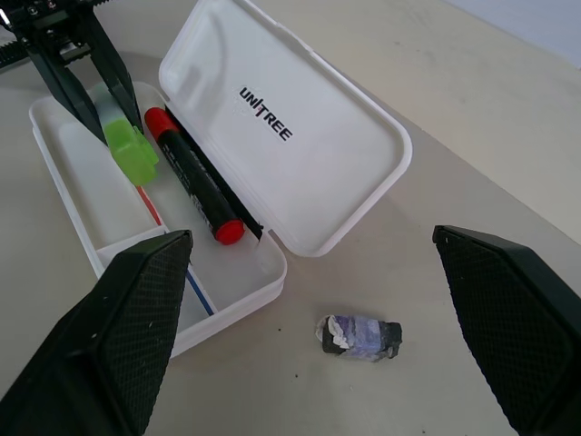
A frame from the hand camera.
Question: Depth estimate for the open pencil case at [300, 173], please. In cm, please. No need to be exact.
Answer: The depth is 19 cm.

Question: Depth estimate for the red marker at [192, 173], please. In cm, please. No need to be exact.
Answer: The depth is 21 cm.

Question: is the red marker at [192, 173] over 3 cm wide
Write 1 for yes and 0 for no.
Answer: 0

